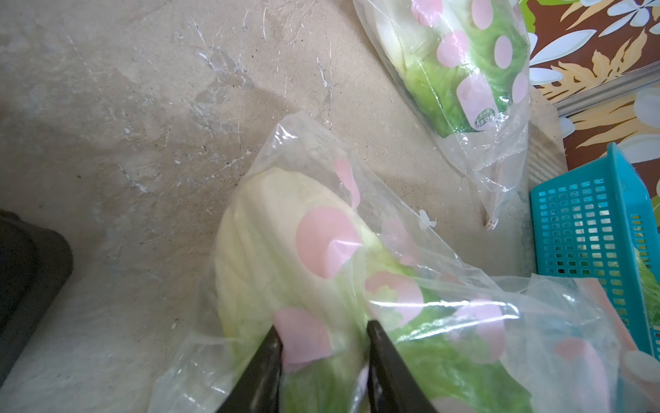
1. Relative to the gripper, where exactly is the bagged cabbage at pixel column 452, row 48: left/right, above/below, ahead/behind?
Right: 10.6 cm, up: 11.0 cm and forward: 16.9 cm.
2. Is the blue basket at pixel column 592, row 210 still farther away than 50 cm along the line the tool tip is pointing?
No.
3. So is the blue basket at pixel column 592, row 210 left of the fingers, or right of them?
Right.
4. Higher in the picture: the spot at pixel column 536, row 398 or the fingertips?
The fingertips.
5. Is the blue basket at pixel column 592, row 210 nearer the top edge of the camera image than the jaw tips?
Yes.
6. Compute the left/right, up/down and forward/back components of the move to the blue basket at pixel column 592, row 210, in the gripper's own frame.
Right: 36.6 cm, down: 6.3 cm and forward: 21.9 cm.
